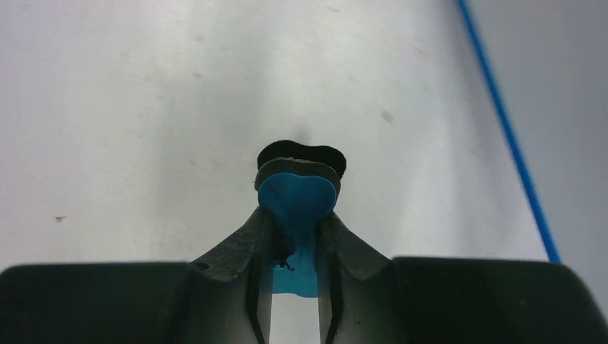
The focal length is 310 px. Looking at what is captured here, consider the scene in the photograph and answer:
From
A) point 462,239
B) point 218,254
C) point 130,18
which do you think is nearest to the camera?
point 218,254

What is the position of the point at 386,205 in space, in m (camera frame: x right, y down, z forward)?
(0.058, 0.023, 0.213)

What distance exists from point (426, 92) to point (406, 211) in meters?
0.080

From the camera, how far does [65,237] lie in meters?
0.196

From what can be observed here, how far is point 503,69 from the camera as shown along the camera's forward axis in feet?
0.636

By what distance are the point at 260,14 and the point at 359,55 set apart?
0.199ft

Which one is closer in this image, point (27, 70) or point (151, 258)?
point (27, 70)

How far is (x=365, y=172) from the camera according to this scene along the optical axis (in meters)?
0.204

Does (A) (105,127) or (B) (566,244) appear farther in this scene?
(B) (566,244)

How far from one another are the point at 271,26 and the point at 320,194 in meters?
0.108

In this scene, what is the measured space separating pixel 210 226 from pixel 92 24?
0.433 ft

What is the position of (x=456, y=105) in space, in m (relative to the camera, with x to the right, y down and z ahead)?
(0.099, -0.042, 0.198)

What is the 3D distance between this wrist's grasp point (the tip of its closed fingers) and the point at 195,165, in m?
0.078

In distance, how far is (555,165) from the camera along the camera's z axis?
218 millimetres

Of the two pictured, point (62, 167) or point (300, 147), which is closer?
point (300, 147)

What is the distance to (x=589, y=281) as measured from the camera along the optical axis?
25.4cm

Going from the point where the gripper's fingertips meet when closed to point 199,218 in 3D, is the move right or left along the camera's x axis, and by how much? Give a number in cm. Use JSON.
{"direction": "left", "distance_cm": 6.3}

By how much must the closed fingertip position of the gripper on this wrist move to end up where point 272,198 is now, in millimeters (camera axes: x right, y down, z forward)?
(-8, -8, -29)

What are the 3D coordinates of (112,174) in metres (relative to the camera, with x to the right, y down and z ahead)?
(-0.115, 0.002, 0.188)

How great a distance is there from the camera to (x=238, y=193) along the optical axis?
0.654 feet

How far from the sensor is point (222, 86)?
179 millimetres

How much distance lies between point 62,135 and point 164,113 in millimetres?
61

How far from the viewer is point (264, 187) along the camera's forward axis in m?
0.119

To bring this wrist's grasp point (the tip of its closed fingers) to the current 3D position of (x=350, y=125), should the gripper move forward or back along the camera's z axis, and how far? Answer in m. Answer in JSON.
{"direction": "forward", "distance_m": 0.045}

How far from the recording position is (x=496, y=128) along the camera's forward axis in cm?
20.5

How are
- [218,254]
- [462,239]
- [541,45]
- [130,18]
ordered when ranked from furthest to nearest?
[462,239]
[541,45]
[130,18]
[218,254]
